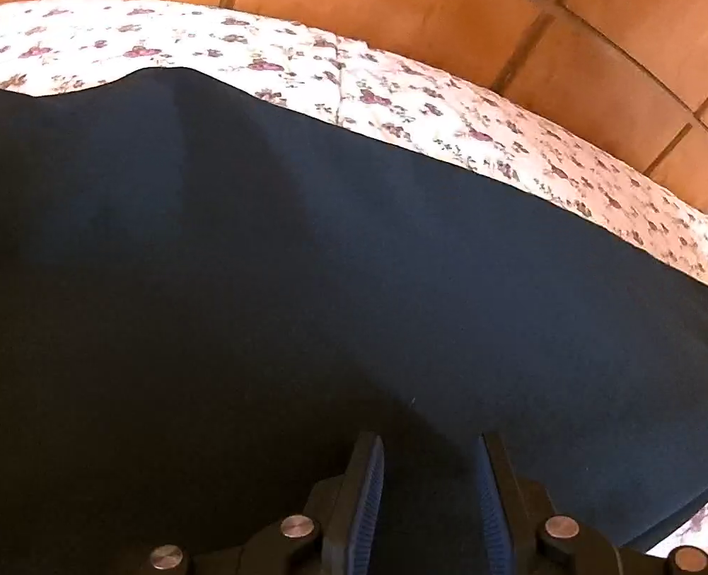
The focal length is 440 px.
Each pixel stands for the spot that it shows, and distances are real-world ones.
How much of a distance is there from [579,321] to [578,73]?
0.508m

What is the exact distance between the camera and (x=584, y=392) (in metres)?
0.162

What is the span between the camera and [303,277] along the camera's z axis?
150mm

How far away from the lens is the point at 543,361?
0.165 metres

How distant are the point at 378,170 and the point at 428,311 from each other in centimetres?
7.8

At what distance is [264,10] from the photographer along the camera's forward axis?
41.2cm

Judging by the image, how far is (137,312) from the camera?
0.121 metres

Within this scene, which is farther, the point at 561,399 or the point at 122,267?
the point at 561,399

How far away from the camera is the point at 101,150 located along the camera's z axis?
0.497 ft

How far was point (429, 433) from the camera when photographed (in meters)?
0.130

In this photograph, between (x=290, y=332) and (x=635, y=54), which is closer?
(x=290, y=332)

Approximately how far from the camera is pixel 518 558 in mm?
63

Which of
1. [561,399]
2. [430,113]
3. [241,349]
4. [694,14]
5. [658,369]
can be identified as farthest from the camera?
[694,14]

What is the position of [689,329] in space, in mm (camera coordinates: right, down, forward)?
(234, 26, 238)

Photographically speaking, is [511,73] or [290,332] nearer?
[290,332]

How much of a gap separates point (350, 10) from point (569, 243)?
0.380 m

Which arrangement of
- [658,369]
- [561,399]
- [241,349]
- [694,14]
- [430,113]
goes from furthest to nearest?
[694,14]
[430,113]
[658,369]
[561,399]
[241,349]

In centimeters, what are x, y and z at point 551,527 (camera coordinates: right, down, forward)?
(3.6, 4.5, 6.7)

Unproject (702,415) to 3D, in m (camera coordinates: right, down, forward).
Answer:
(0.196, 0.071, 0.181)

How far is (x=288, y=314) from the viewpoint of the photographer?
14.0 centimetres

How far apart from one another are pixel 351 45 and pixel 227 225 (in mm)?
355

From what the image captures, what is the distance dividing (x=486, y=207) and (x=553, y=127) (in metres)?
0.400

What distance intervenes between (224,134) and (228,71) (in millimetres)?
137
